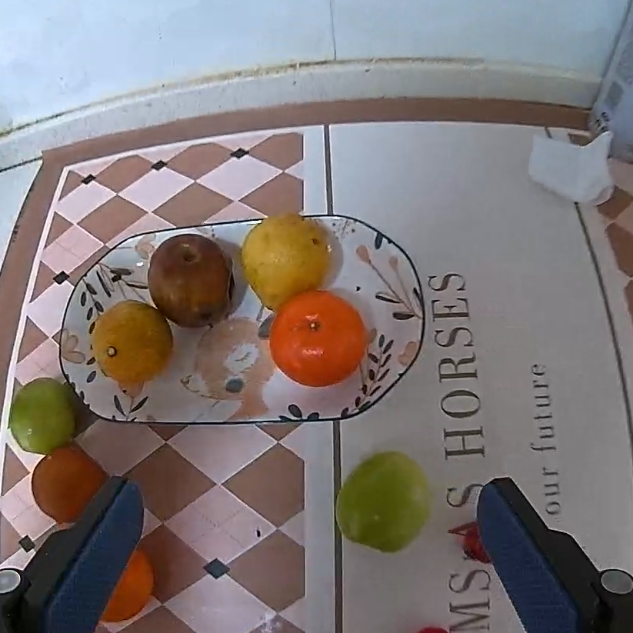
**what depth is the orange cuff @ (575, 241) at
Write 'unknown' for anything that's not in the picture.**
unknown

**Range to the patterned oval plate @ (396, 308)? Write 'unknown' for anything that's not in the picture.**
33.4 cm.

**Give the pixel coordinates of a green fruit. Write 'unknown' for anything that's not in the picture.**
(41, 413)

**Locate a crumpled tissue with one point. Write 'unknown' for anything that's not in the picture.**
(574, 165)

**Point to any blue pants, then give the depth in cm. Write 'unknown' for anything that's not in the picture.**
unknown

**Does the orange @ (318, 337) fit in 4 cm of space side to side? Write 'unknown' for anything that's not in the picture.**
No

